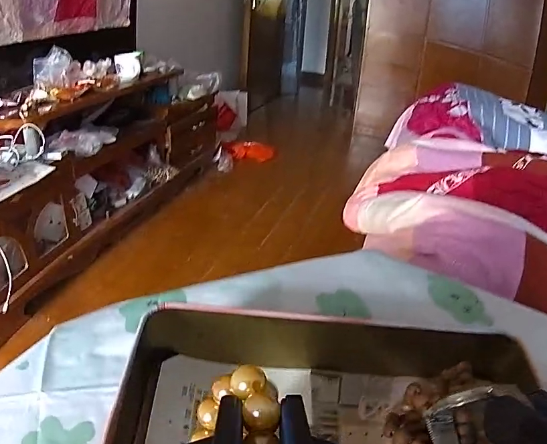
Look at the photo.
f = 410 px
* **real distance pixel <235, 442> to pixel <485, 319>:** 24 centimeters.
* **farther from lens, pixel <226, 315> or pixel <258, 96>:** Pixel <258, 96>.
* **distance from camera to pixel <219, 72>:** 270 centimeters.
* **line length pixel <226, 315> to pixel <29, 269>:** 106 centimeters.
* **distance camera to pixel <485, 319>:** 26 centimeters.
* **pixel <29, 269> distance to camera:** 101 centimeters.
* **nearest to cam (pixel <235, 442>|pixel <290, 47>):** Pixel <235, 442>.
* **spatial distance pixel <290, 47> to pixel <219, 72>:** 140 centimeters.
